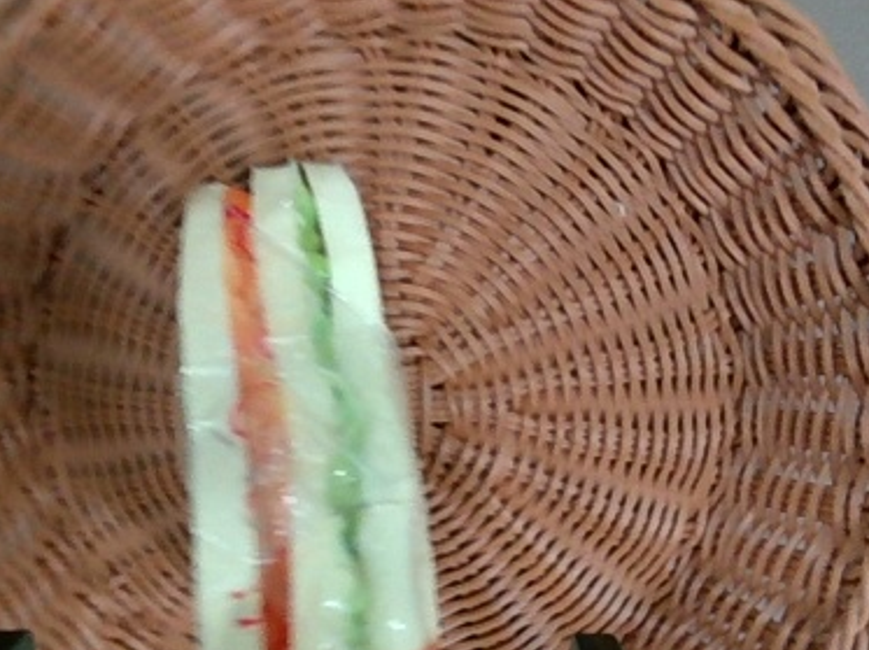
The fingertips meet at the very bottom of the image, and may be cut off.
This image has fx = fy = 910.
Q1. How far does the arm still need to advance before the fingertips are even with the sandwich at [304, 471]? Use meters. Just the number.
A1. 0.033

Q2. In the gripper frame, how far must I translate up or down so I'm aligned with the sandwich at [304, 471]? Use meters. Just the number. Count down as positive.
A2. -0.023

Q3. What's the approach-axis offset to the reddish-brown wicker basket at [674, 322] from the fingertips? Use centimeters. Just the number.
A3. 11.1

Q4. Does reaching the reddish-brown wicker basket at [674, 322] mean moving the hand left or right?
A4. right

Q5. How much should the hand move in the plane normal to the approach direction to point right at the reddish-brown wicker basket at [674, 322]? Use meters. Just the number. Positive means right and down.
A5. (0.101, -0.045)

